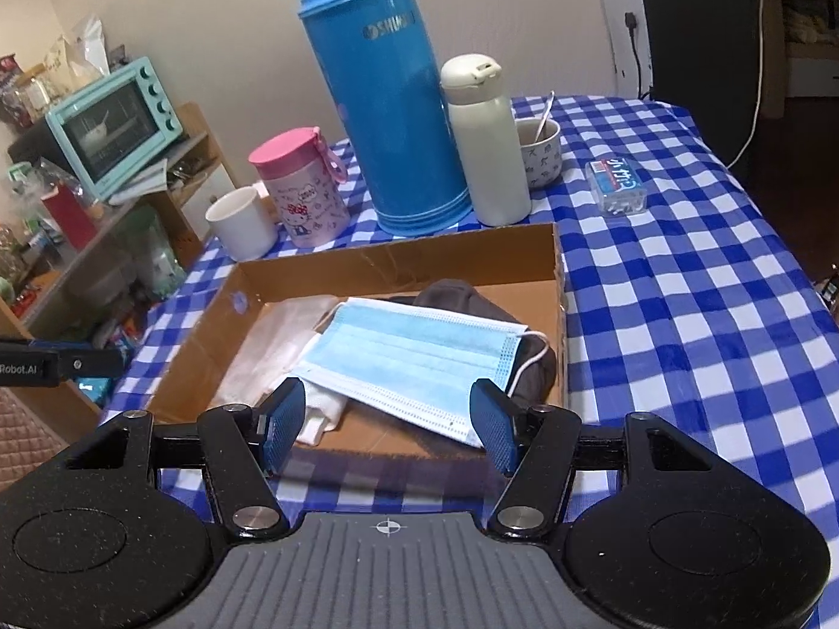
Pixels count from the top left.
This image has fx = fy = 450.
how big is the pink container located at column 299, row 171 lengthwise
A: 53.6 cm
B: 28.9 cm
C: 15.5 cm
C: 15.5 cm
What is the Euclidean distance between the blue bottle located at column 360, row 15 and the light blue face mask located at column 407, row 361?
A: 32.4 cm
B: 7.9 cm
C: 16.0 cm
A: 32.4 cm
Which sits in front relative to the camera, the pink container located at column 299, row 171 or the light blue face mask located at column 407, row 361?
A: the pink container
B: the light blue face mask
B: the light blue face mask
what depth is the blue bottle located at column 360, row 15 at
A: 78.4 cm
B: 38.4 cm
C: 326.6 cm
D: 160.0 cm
B: 38.4 cm
